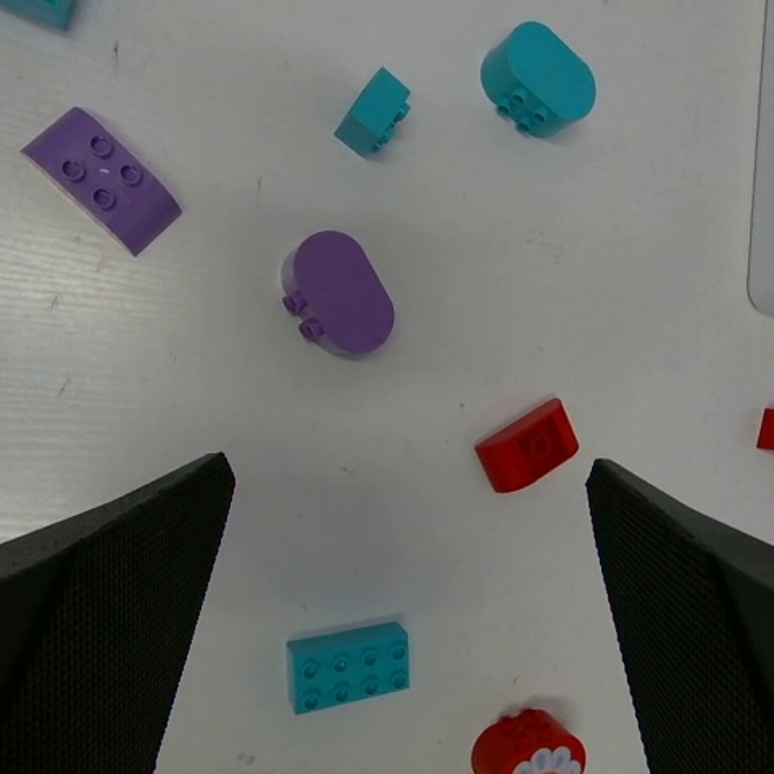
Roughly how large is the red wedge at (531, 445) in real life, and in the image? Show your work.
Physical size ≈ 5.9 cm
Opposite edges: (486, 475), (569, 422)
Size in pixels = √((569 − 486)² + (475 − 422)²) = 98 px
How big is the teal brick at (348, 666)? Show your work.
Physical size ≈ 6.3 cm
Opposite edges: (290, 678), (408, 655)
Size in pixels = √((408 − 290)² + (678 − 655)²) = 120 px
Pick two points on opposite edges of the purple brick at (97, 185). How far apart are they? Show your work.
Physical size ≈ 3.1 cm
Opposite edges: (80, 203), (130, 153)
Size in pixels = √((130 − 80)² + (203 − 153)²) = 71 px
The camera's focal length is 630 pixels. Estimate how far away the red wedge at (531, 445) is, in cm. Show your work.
Depth = focal length × physical size / size in pixels = 630 × 5.9 / 98 = 37.9 cm
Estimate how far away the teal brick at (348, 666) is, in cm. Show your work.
Depth = focal length × physical size / size in pixels = 630 × 6.3 / 120 = 33.1 cm
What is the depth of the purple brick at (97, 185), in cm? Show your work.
Depth = focal length × physical size / size in pixels = 630 × 3.1 / 71 = 27.5 cm
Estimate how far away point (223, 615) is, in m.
0.32
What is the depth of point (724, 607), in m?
0.08
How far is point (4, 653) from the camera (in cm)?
7.2
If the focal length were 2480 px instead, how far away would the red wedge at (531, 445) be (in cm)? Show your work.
Depth = focal length × physical size / size in pixels = 2480 × 5.9 / 98 = 149.3 cm
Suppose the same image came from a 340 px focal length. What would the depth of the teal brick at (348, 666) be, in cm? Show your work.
Depth = focal length × physical size / size in pixels = 340 × 6.3 / 120 = 17.9 cm
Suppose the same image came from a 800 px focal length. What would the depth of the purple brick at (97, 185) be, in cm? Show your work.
Depth = focal length × physical size / size in pixels = 800 × 3.1 / 71 = 34.9 cm
